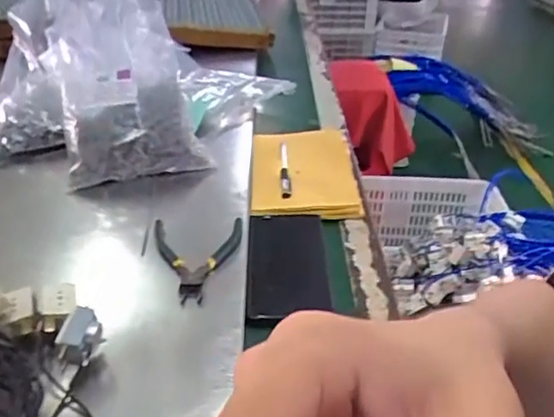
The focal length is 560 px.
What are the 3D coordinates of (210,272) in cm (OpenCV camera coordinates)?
(-6.2, 6.0, 52.8)

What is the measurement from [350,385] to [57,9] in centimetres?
89.6

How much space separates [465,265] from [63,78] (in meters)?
0.802

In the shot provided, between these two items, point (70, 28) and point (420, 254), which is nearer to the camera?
point (70, 28)

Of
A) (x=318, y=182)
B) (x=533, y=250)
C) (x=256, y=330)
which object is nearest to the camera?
(x=256, y=330)

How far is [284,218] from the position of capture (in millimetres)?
643

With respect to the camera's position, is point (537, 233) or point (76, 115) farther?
point (537, 233)

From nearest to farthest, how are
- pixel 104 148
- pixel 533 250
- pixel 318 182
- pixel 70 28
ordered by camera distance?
pixel 104 148 → pixel 318 182 → pixel 70 28 → pixel 533 250

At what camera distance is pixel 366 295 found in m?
0.533

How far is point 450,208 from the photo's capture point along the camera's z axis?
1.831m

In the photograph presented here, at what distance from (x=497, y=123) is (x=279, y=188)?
231.9cm

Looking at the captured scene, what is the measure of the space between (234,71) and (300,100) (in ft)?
0.438

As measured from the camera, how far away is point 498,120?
272.4 cm

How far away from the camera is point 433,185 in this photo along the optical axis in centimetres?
178.2

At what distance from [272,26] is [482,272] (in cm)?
81.6

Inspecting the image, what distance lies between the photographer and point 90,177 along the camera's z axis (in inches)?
26.28

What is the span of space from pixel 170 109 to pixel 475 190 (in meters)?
1.408

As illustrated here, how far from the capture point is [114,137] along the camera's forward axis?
66.6 cm

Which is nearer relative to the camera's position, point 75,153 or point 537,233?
point 75,153

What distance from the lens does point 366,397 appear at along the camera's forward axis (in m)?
0.146

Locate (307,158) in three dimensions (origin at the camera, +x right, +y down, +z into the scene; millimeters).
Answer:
(42, -68, 762)

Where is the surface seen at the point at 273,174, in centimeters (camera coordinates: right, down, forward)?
(-0.4, -4.5, 73.0)

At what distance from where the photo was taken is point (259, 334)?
49.9 cm
